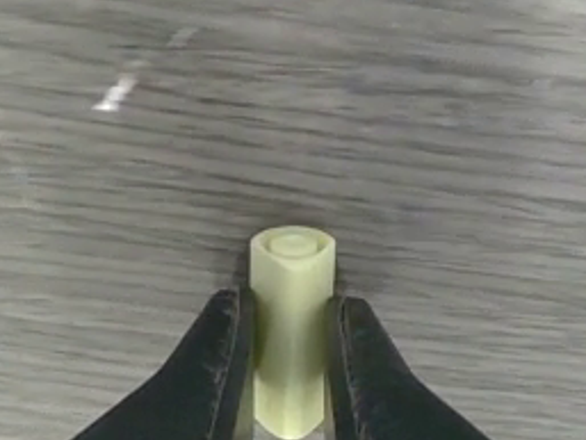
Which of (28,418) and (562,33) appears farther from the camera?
(28,418)

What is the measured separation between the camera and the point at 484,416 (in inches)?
6.44

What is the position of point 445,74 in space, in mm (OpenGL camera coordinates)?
(22, 21, -138)

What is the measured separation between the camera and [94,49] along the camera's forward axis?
0.445ft

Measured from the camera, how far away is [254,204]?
0.480 feet

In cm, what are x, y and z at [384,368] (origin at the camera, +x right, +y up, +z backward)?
(1.0, -1.6, -11.0)

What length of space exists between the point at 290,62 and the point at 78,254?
43 millimetres

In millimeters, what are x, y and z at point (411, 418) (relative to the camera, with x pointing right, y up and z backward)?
(11, -19, -94)

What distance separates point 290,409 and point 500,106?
2.11 inches

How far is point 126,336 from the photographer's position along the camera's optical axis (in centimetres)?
15.5

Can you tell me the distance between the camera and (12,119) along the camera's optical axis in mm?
140

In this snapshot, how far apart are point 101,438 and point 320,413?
6.4cm

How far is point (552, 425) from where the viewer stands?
6.49 inches

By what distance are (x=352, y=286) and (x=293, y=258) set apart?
17 millimetres

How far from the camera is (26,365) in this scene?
15.7 cm

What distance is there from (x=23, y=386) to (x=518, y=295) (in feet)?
0.262

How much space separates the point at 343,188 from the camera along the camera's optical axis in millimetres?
146

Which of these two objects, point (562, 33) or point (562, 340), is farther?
point (562, 340)

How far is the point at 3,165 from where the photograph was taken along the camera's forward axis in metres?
0.143
